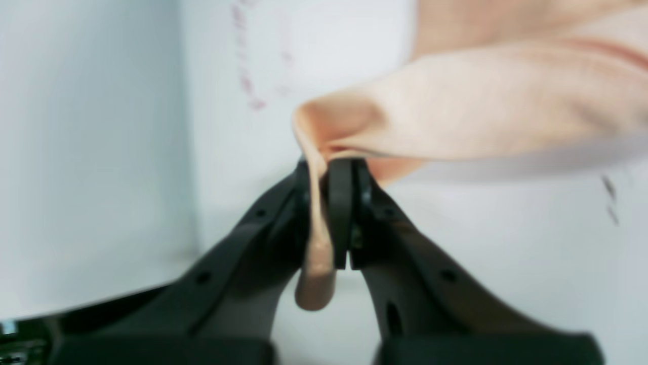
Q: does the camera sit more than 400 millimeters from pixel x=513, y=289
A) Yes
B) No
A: B
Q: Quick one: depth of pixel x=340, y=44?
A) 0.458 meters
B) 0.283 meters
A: B
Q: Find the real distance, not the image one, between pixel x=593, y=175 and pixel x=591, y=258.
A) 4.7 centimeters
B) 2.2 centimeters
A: A
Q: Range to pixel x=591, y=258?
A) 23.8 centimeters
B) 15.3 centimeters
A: B
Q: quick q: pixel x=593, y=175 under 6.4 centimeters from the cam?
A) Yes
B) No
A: B
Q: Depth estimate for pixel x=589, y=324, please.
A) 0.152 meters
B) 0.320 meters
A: A
